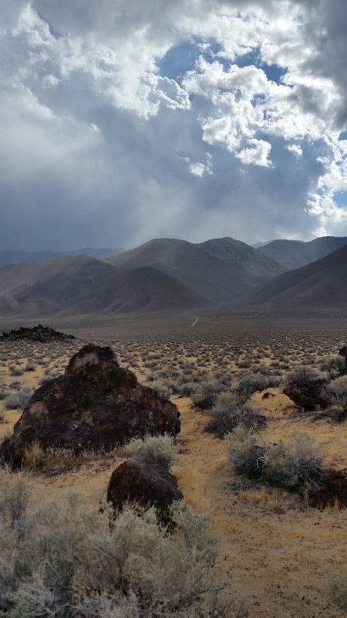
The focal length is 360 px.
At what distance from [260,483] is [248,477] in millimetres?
297

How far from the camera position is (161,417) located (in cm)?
839

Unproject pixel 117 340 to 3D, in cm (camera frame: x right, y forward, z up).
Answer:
(-695, 4447, -388)

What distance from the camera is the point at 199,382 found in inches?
642

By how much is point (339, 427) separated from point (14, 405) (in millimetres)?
10788

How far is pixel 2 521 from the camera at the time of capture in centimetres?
335

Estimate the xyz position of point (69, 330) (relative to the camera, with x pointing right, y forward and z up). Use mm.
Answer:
(-20246, 69875, -4139)

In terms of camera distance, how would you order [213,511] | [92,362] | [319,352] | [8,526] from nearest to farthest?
1. [8,526]
2. [213,511]
3. [92,362]
4. [319,352]

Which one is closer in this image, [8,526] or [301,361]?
[8,526]

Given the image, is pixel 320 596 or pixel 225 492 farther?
pixel 225 492

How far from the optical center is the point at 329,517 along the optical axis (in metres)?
4.81

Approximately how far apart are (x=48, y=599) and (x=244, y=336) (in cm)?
4254

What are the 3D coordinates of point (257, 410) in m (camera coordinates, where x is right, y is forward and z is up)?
(2.29, 9.78, -2.77)

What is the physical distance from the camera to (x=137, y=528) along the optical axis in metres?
2.89

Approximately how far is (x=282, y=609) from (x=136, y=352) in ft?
94.8

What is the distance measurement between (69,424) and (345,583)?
239 inches

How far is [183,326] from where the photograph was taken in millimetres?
67000

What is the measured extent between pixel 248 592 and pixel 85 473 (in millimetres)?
3793

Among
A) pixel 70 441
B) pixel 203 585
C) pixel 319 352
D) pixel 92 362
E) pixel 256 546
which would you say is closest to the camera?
pixel 203 585

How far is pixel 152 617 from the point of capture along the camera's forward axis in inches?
96.9

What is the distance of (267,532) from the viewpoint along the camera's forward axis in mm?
4613

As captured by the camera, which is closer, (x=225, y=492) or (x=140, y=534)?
(x=140, y=534)

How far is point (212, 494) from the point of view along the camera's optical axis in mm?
5695
